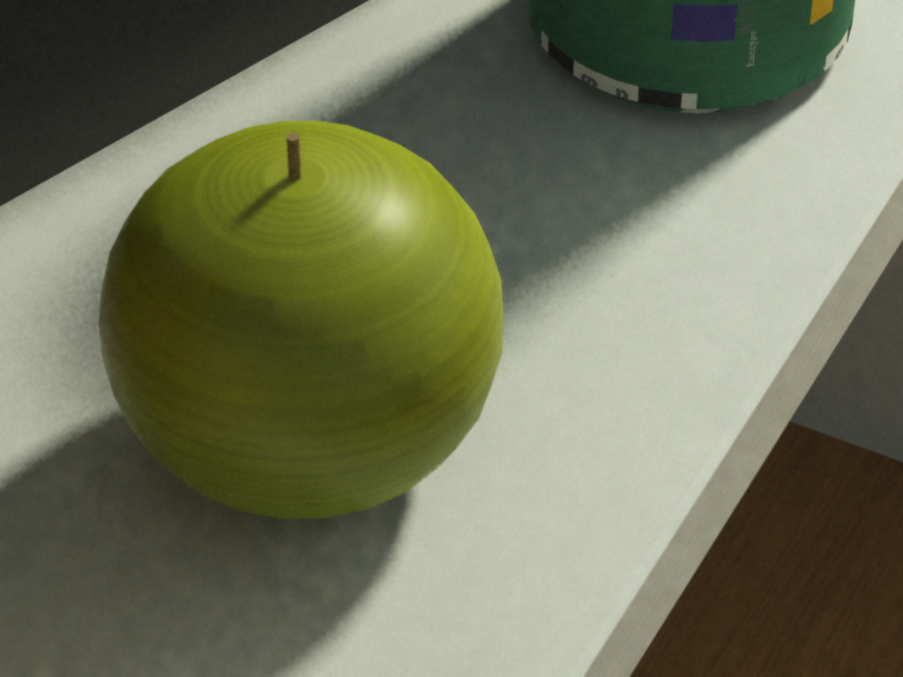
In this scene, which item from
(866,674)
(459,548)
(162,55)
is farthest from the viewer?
(866,674)

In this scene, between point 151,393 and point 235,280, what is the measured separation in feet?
0.100

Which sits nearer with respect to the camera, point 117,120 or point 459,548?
point 459,548

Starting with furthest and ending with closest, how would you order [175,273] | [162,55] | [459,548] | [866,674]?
[866,674] > [162,55] > [459,548] > [175,273]

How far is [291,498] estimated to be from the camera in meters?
0.540

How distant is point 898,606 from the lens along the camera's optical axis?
4.519 feet

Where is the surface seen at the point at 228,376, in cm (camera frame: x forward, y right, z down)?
(52.3, -4.3, 0.7)

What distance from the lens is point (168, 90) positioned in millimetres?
667

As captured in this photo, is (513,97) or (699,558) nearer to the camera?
(699,558)

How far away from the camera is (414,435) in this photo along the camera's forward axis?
1.759 feet

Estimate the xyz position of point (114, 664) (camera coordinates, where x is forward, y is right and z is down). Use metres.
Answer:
(0.544, -0.067, 0.065)

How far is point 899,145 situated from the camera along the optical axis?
66.1 cm

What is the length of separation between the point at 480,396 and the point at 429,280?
31mm

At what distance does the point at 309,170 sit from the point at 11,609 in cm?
10.9

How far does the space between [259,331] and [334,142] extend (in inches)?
1.85

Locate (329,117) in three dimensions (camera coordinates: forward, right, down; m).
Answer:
(0.669, -0.030, -0.054)

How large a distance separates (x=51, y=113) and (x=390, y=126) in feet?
0.272

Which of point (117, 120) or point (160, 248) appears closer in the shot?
point (160, 248)

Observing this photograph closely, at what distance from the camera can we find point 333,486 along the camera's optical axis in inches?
21.14

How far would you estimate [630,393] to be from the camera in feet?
1.966

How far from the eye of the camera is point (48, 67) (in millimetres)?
632

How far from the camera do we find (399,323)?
0.525 m

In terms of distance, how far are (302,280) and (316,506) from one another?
50mm
